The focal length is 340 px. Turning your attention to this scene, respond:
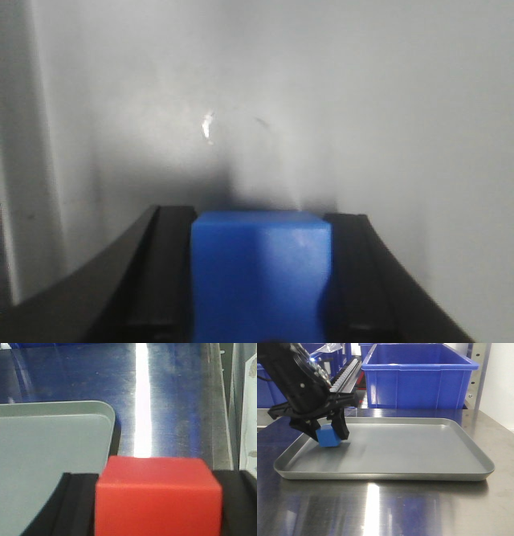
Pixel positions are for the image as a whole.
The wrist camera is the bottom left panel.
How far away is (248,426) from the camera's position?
891 mm

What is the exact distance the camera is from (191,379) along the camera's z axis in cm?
43.7

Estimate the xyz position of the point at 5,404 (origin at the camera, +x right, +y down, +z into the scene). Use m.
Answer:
(-0.153, -0.045, 0.441)

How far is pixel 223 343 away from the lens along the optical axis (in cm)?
65.0

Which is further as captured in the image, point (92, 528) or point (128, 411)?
point (128, 411)

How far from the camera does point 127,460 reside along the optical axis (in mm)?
110

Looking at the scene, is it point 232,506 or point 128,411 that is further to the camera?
point 128,411

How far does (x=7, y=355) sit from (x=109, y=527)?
51.4cm

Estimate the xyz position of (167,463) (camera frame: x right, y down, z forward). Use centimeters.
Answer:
(1.2, 0.8, 10.7)

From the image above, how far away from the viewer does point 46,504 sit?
99 millimetres

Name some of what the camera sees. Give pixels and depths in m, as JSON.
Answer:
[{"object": "steel table", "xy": [141, 373], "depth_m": 0.464}, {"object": "red block", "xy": [156, 520], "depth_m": 0.089}]

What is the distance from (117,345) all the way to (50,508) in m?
0.45

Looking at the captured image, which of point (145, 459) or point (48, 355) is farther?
point (48, 355)

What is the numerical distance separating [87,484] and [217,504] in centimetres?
4.0

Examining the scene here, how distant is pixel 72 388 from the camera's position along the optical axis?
46.9cm

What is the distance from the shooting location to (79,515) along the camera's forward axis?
0.09 metres

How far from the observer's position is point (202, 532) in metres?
0.09

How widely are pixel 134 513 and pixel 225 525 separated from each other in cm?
2.3
